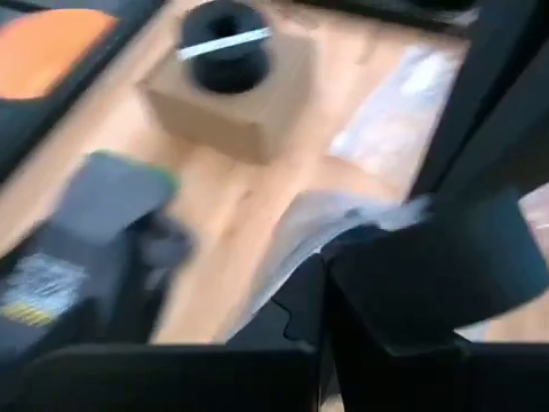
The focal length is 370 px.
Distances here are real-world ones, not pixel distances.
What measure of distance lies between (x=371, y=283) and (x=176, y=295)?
8.16 inches

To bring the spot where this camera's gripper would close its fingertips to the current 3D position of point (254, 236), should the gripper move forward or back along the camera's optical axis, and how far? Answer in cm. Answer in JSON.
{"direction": "forward", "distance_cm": 16.8}

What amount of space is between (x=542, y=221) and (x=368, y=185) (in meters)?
0.13

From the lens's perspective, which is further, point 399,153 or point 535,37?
point 399,153

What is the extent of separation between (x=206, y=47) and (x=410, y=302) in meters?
0.24

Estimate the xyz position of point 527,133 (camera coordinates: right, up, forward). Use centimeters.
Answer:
(5.1, 1.5, 7.2)

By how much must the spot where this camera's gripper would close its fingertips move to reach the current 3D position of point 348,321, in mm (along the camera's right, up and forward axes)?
(0, -4, -33)

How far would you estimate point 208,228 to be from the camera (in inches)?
11.10

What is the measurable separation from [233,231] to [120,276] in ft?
0.27

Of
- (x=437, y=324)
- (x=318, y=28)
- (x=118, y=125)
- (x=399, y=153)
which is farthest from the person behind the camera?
(x=318, y=28)

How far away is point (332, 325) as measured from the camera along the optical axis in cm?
8.7

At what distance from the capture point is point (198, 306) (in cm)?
25.3

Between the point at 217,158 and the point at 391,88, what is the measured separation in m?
0.17

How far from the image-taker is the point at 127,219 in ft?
0.86

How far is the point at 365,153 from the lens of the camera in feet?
1.01

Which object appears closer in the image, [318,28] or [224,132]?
[224,132]

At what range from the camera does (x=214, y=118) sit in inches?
11.10

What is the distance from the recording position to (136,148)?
0.32 meters

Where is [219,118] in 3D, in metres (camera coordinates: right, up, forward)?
(-0.041, 0.065, 0.279)

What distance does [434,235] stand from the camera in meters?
0.07

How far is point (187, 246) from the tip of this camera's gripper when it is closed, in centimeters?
16.9

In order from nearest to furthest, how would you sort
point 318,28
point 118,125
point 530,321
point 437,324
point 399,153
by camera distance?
1. point 437,324
2. point 530,321
3. point 399,153
4. point 118,125
5. point 318,28

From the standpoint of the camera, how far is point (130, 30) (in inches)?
15.36

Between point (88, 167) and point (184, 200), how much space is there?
0.242 ft

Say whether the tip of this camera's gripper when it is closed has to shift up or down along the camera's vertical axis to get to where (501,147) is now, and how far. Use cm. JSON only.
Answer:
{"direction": "up", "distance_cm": 3.2}

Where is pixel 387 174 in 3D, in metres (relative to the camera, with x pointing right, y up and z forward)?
(0.092, 0.025, 0.296)

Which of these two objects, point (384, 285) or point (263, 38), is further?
point (263, 38)
